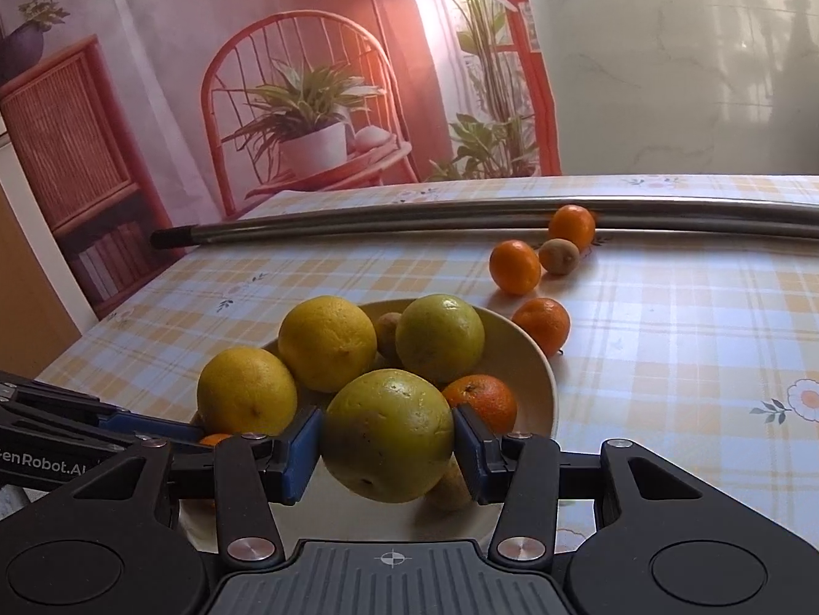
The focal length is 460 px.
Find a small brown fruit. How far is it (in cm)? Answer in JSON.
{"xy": [556, 255], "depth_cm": 30.4}
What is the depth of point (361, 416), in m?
0.118
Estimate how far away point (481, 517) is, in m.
0.171
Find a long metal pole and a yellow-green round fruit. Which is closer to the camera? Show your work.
Long metal pole: at (631, 213), depth ≈ 32.2 cm
Yellow-green round fruit: at (385, 436), depth ≈ 11.5 cm
Comparison: 11.5 < 32.2
Closer: yellow-green round fruit
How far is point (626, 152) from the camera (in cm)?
121.6
